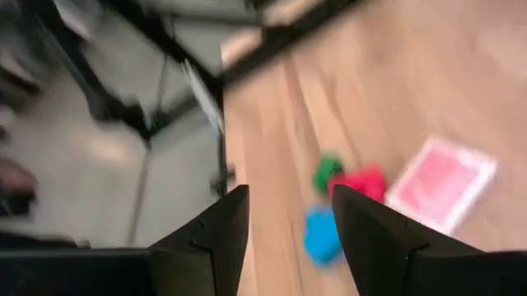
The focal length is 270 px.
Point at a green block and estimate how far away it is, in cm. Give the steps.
Pixel: (330, 168)
Edge pixels: (314, 187), (337, 158)
Size in pixels = sqrt((337 - 314)**2 + (187 - 158)**2) = 37 px
Actual size ~ 4.7 cm
Depth = focal length * actual size / size in pixels = 270 * 4.7 / 37 = 34.3 cm
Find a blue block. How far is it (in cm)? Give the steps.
Pixel: (323, 247)
Edge pixels: (313, 207), (326, 263)
Size in pixels = sqrt((326 - 313)**2 + (263 - 207)**2) = 57 px
Actual size ~ 6.4 cm
Depth = focal length * actual size / size in pixels = 270 * 6.4 / 57 = 30.3 cm
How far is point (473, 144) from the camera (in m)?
0.284
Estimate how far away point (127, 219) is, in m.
2.200
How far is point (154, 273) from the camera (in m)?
0.035
